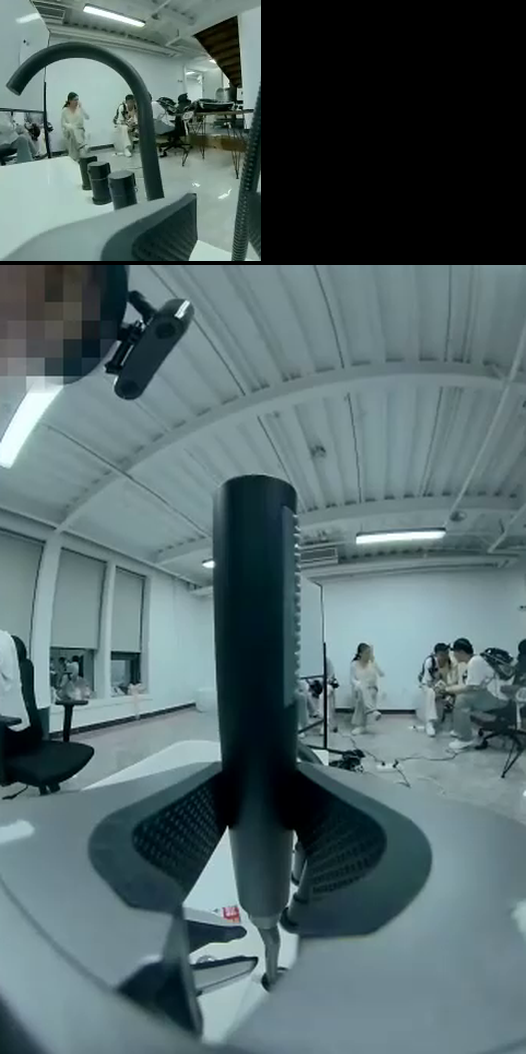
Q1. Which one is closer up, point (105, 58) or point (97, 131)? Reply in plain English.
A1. Point (105, 58) is nearer.

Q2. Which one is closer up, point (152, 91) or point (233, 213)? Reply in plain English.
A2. Point (233, 213) is nearer.

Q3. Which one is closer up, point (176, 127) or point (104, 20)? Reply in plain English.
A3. Point (176, 127) is nearer.

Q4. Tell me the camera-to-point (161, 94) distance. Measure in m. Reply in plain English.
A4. Looks like 4.73 meters.

